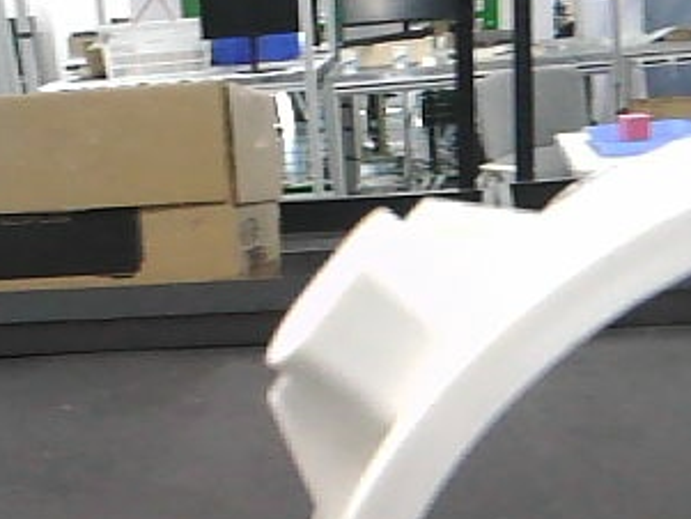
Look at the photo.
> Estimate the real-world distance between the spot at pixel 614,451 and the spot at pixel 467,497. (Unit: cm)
It's about 13.2 cm.
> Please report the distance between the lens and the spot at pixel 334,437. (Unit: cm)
Maybe 9.3 cm.
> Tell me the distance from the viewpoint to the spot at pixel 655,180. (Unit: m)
0.083 m or so.
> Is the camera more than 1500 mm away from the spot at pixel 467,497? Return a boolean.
false
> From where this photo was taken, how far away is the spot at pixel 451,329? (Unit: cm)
The depth is 8.4 cm.
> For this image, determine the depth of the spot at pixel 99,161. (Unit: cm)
The spot at pixel 99,161 sits about 116.9 cm away.
